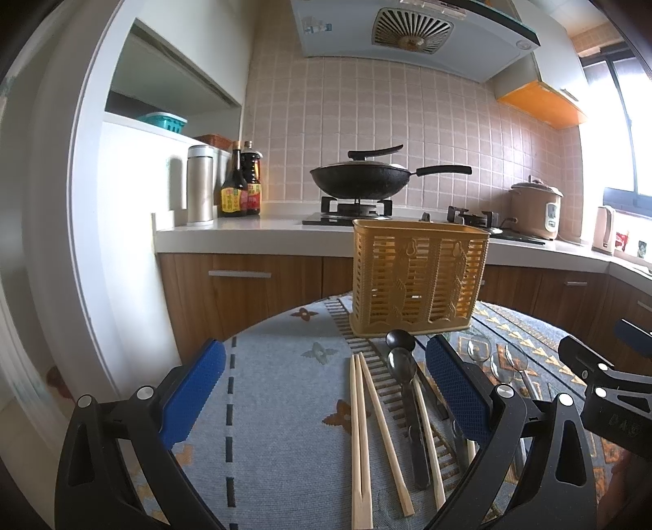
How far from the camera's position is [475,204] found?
3.268 ft

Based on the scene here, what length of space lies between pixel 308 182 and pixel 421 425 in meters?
0.979

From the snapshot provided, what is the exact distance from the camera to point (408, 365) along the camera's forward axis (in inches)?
9.75

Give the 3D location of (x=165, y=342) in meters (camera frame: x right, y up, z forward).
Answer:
(-0.408, -0.183, 0.524)

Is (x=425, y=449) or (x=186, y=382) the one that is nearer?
(x=186, y=382)

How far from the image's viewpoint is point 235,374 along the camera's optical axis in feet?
0.789

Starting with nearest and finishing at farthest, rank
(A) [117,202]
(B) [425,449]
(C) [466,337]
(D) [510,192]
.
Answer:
(B) [425,449] → (C) [466,337] → (A) [117,202] → (D) [510,192]

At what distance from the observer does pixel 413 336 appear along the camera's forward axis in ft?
0.962

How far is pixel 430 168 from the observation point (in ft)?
2.128

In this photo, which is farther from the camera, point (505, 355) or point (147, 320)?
point (147, 320)

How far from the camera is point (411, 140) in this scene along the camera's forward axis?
0.936 m

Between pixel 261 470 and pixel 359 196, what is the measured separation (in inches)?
26.44

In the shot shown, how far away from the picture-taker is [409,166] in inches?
38.16

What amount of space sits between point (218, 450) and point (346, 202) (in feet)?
2.408

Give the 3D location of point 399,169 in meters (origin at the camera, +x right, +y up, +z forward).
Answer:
(0.200, 0.275, 0.628)

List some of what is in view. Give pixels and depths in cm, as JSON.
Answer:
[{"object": "wok", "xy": [363, 179], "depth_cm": 63.2}, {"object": "yellow slatted utensil basket", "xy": [419, 279], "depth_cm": 29.4}, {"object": "kitchen counter", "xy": [245, 228], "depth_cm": 47.7}]

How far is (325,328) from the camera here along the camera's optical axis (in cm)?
34.0

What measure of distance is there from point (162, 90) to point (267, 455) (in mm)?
1045
